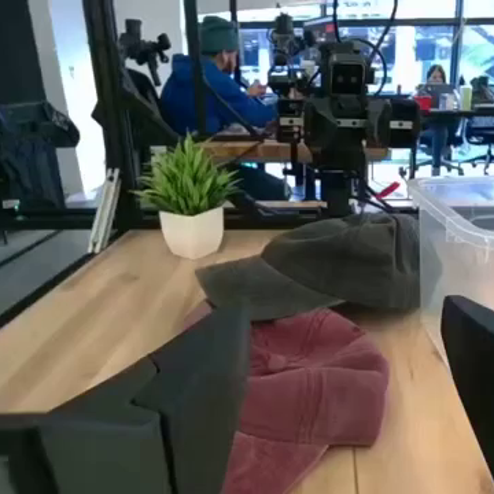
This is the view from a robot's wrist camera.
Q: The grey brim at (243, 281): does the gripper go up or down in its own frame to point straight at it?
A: down
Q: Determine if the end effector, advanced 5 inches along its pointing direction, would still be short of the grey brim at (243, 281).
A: yes
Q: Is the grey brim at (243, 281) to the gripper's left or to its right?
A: left
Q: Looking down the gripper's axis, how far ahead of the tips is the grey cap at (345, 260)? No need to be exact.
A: 0.33 meters
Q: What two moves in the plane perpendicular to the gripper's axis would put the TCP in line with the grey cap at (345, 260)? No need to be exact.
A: 0.02 meters right, 0.12 meters down
